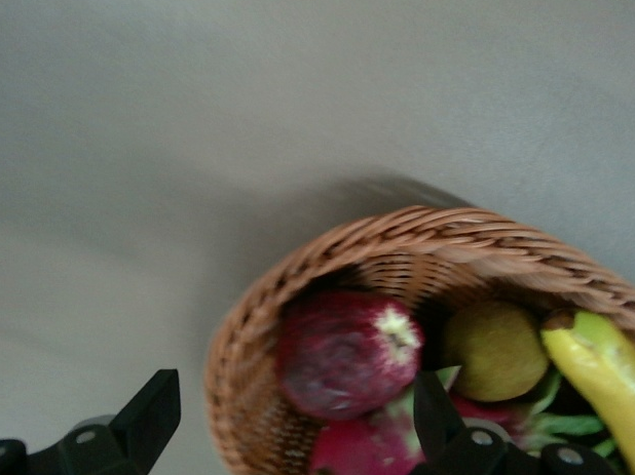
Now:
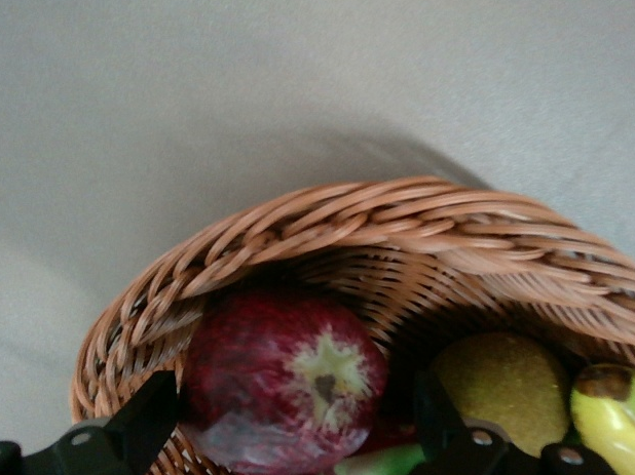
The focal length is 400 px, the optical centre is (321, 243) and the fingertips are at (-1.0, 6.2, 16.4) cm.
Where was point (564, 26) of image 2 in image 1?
[489, 89]
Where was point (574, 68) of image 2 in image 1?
[503, 114]
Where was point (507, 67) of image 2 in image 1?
[457, 121]
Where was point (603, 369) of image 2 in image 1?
[558, 312]
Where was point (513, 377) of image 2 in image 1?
[498, 327]
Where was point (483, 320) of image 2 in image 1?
[476, 296]
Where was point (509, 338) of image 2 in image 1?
[493, 303]
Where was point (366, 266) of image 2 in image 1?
[384, 269]
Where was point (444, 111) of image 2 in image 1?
[421, 155]
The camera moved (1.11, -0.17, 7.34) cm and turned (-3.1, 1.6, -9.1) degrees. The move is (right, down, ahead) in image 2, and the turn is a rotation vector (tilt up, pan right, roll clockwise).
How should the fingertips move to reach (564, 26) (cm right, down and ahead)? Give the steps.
Match in image 1: (489, 89)
Lens distortion: small
Without the rotation = (489, 89) rotated by (3.1, -1.6, 9.1) degrees = (503, 94)
Disparity in y = 94 - 26 = 68 px
Pixels from centre = 94 - 243 = -149 px
Depth = (focal length * move down - pixels from centre * move ahead) / disparity = (400 * (-0.17) - (-149) * 7.34) / 68 = (-68 - (-1093.66)) / 68 = 1025.66 / 68 = 15.1 cm
Right of the camera ~ 9.3 cm
Down from the camera ~ -8.4 cm
Offset = (right, down, depth) - fingertips = (9.3, -8.4, 15.1) - (-1.0, 6.2, 16.4) = (10.3, -14.6, -1.3) cm
Between the fingers? no
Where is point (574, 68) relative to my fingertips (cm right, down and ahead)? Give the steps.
Match in image 1: (503, 114)
Lens distortion: small
Without the rotation = (503, 114) rotated by (3.1, -1.6, 9.1) degrees = (512, 122)
Disparity in x = 512 - 574 = -62 px
Pixels from centre = 512 - 321 = 191 px
Depth = (focal length * move right - pixels from centre * move ahead) / disparity = (400 * 1.11 - 191 * 7.34) / (-62) = (444 - 1401.94) / (-62) = -957.94 / (-62) = 15.5 cm
Right of the camera ~ 10.0 cm
Down from the camera ~ -6.9 cm
Offset = (right, down, depth) - fingertips = (10.0, -6.9, 15.5) - (-1.0, 6.2, 16.4) = (11.0, -13.1, -0.9) cm
Between the fingers? no
